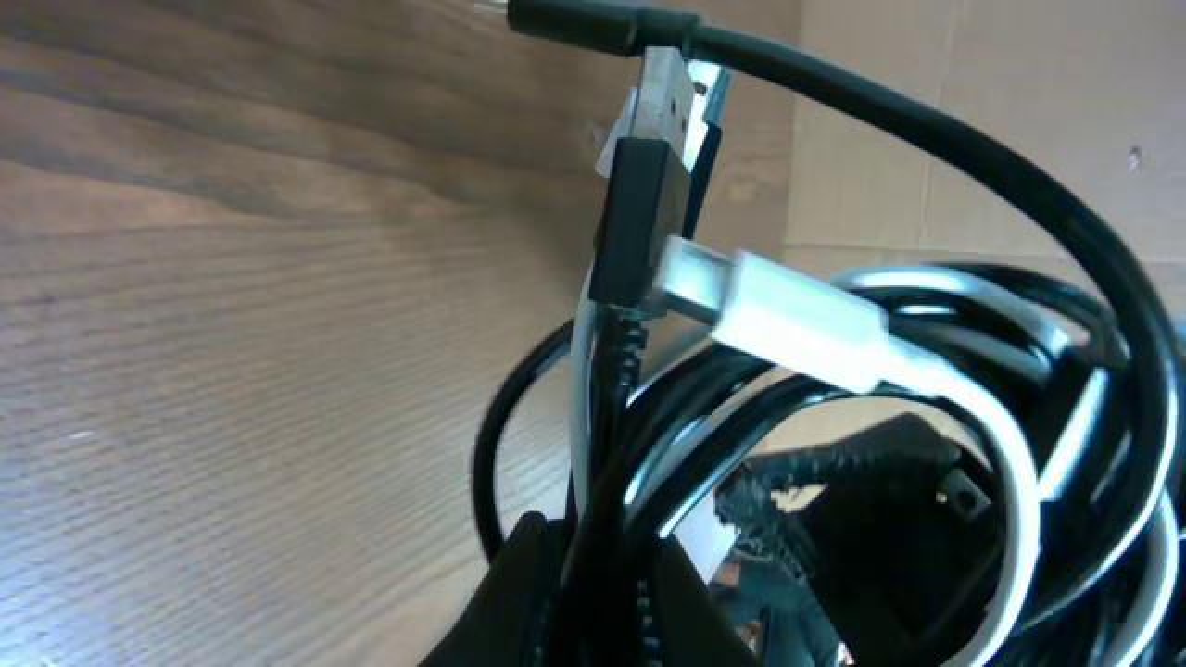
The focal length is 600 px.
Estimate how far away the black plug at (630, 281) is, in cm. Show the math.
Physical size ≈ 7.1 cm
Opposite edges: (592, 480), (674, 53)
Size in the image = √((674 - 592)² + (480 - 53)²) = 435 px
Distance from the camera = focal length · physical size / size in the image = 600 · 7.1 / 435 = 9.8 cm
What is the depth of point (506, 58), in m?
0.282
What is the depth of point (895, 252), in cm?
79.1
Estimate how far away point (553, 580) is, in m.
0.077
